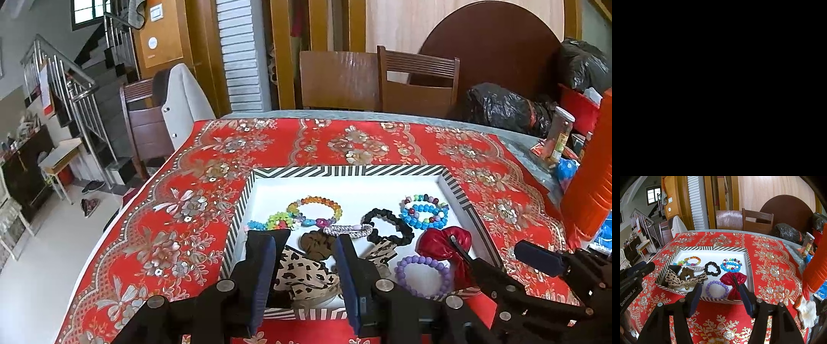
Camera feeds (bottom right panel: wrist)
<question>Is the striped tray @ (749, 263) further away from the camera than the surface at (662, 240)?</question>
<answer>No</answer>
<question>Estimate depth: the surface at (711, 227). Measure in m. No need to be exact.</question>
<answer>1.09 m</answer>
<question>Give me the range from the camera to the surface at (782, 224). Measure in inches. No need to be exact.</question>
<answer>21 in</answer>
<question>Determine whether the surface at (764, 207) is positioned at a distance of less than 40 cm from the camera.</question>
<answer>No</answer>
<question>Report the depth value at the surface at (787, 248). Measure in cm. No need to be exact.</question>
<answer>38 cm</answer>
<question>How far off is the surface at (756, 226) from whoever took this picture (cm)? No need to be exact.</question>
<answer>77 cm</answer>
